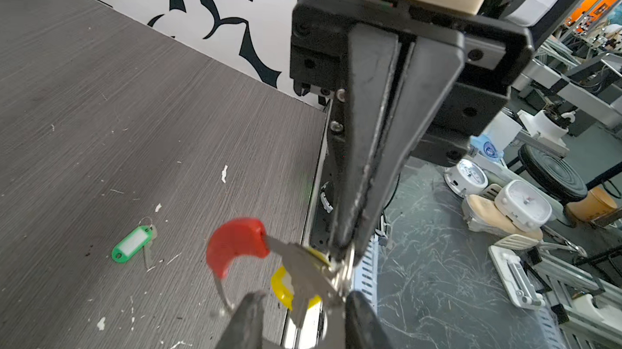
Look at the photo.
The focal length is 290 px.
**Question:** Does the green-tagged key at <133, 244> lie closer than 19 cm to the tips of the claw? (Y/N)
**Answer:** N

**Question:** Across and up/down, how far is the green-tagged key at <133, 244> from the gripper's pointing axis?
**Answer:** left: 20.2 cm; down: 17.8 cm

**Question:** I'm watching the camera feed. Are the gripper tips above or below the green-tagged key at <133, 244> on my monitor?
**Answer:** below

